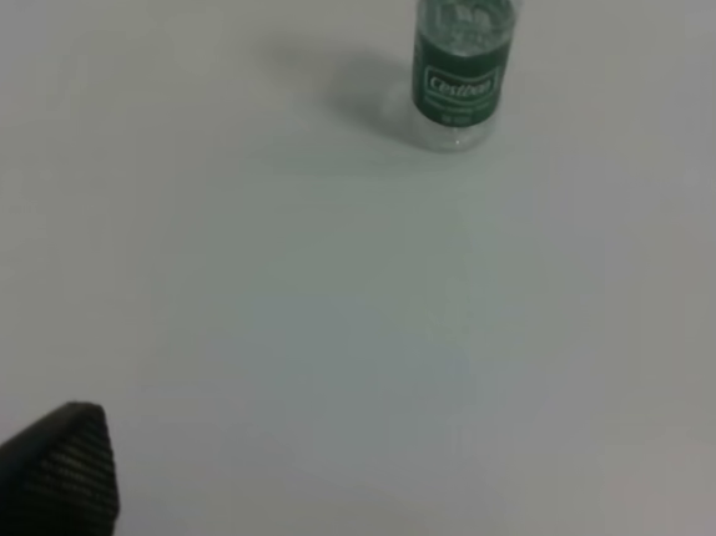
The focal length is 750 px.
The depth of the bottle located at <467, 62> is 40.1cm.
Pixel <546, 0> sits 52.9cm from the camera.
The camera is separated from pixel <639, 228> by 43.0cm.
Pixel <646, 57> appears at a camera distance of 50.0cm.
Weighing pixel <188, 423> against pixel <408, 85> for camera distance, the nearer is pixel <188, 423>.
